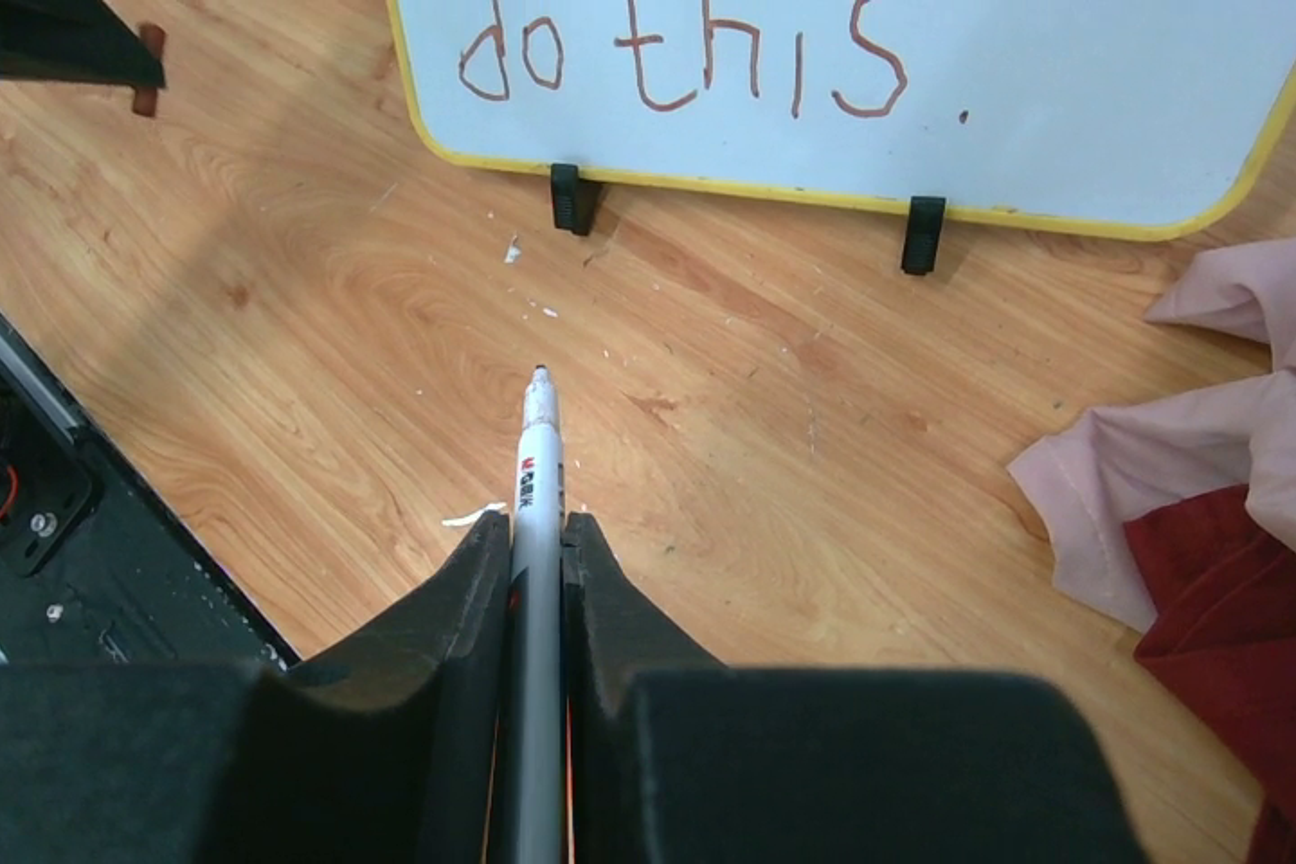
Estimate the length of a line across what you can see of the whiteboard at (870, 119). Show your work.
True span ≈ 34.3 cm
Endpoints: (414, 119), (1284, 119)
Span in the image = 1284 − 414 = 870 px
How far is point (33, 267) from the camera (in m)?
0.52
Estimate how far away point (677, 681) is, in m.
0.03
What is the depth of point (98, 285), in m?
0.49
